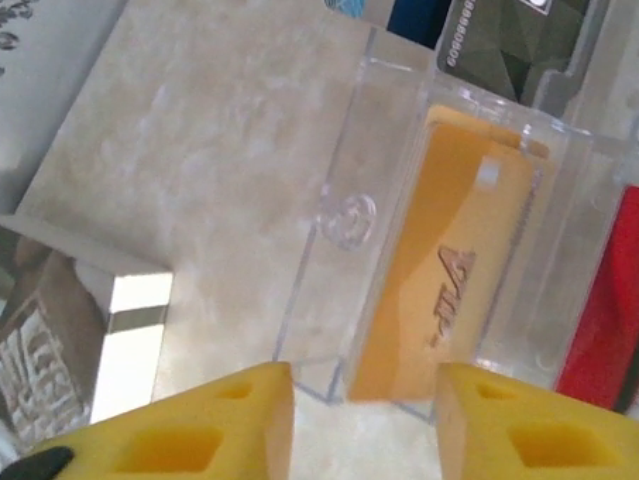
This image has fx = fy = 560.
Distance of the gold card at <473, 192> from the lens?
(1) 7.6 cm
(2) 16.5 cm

2

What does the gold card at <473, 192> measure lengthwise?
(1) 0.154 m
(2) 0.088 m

2

